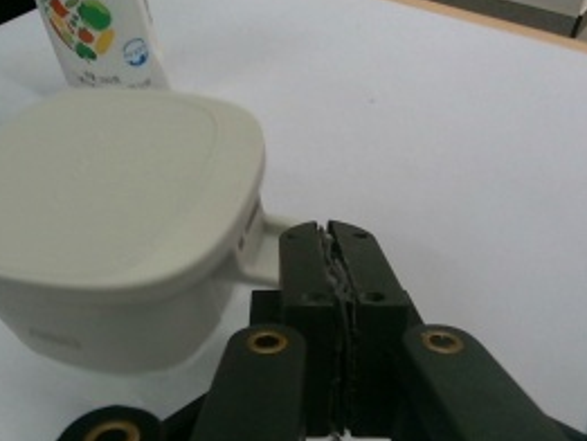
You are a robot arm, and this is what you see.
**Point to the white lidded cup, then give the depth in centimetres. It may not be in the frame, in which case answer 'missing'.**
x=102, y=223, 12.4 cm

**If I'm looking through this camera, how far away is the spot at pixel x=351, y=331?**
8.1 cm.

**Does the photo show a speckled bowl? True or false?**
False.

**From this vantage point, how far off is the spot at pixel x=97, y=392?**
20.9 cm.

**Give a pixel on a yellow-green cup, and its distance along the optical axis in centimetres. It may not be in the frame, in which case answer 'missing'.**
missing

